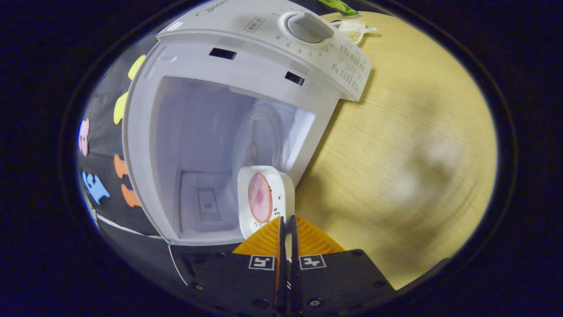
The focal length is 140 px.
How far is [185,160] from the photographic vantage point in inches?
14.75

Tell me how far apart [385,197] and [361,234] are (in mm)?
61

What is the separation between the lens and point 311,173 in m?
0.217

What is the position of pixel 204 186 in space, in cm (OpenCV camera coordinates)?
(-23.8, 8.4, 37.3)

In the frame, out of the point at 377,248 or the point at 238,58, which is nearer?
the point at 238,58

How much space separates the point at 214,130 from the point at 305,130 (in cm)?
32.5

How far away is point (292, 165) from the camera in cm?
20.5

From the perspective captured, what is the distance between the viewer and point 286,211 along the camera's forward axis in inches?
5.32

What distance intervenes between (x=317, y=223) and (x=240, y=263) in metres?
0.165

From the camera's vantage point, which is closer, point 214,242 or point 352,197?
point 352,197

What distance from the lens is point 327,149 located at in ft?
0.638

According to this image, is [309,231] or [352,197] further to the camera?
[352,197]

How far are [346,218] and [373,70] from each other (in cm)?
22.8

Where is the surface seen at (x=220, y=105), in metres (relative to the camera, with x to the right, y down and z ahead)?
(-0.190, -0.191, 0.365)

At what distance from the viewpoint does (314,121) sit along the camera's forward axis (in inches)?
6.78

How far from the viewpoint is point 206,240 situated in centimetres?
19.3

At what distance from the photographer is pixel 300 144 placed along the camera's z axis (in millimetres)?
190

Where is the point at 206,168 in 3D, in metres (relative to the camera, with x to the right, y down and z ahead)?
(-0.261, 0.027, 0.428)

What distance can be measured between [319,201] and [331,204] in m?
0.024

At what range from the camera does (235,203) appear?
1.144 ft

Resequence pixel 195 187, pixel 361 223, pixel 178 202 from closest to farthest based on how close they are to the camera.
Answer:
pixel 361 223, pixel 178 202, pixel 195 187

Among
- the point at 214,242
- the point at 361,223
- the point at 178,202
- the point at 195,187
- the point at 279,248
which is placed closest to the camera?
the point at 279,248

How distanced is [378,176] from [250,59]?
18.4cm
